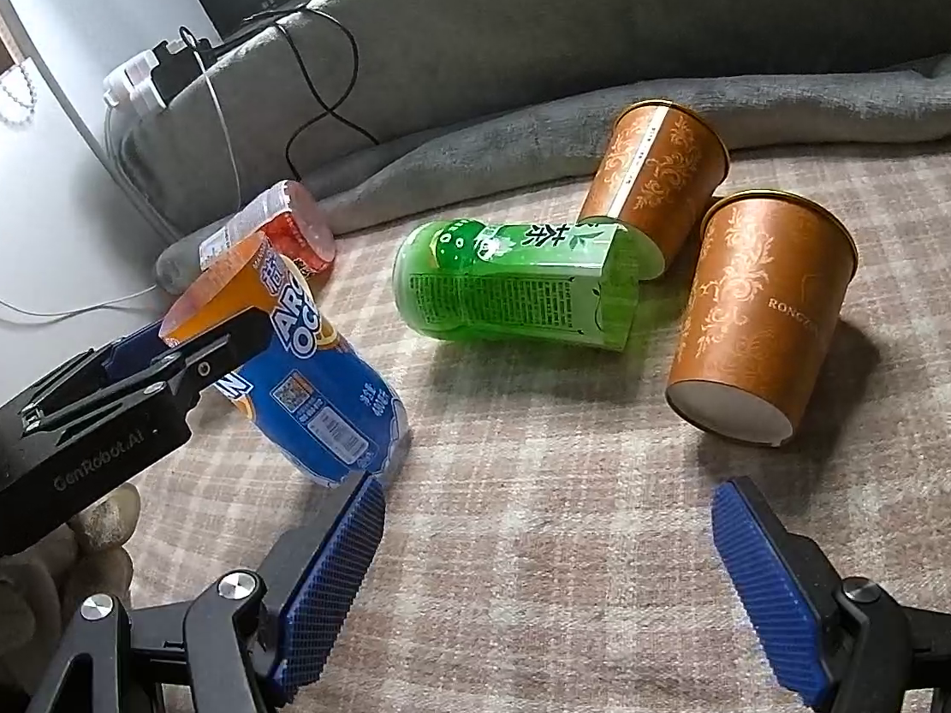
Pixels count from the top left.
Q1. Planning a pinch grasp on the green bottle: how wide is it (inches)?
A1. Approximately 2.1 inches.

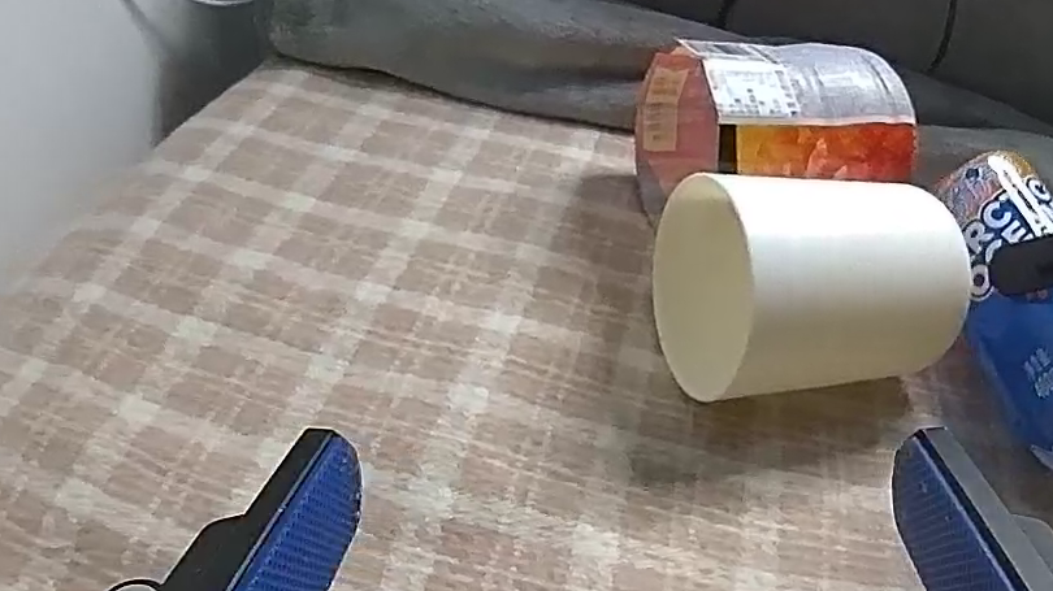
Q2. Planning a pinch grasp on the white cylinder: how wide is it (inches)?
A2. Approximately 2.6 inches.

